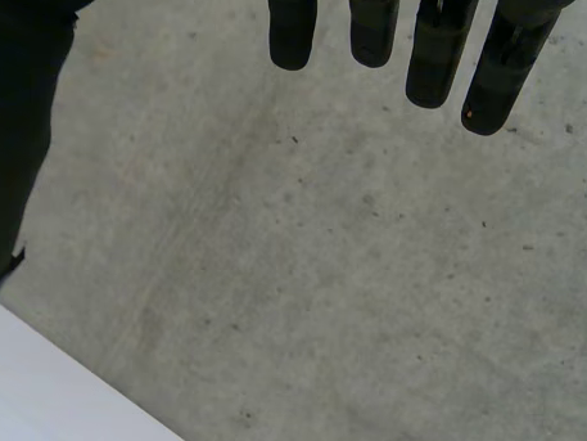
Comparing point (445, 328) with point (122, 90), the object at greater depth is point (122, 90).
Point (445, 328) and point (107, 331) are 0.461 metres apart.
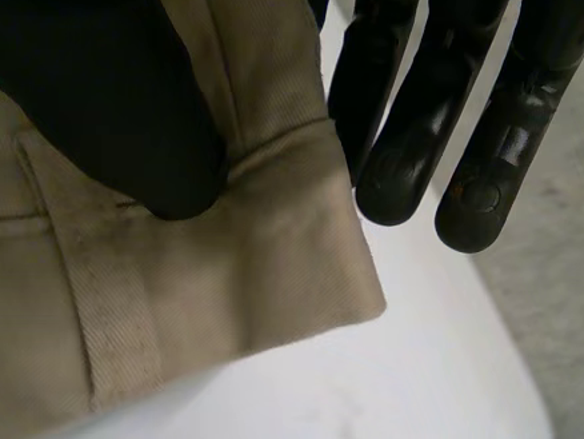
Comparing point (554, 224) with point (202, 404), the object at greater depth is point (554, 224).
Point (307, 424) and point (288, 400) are 0.014 metres apart.
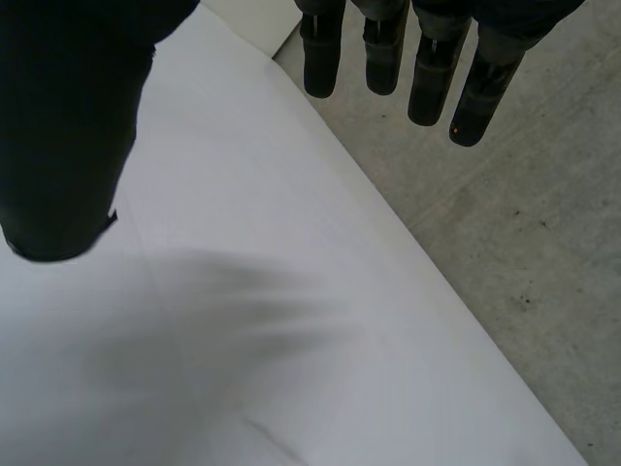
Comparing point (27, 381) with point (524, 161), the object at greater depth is point (524, 161).
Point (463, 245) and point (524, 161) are 0.160 metres apart.
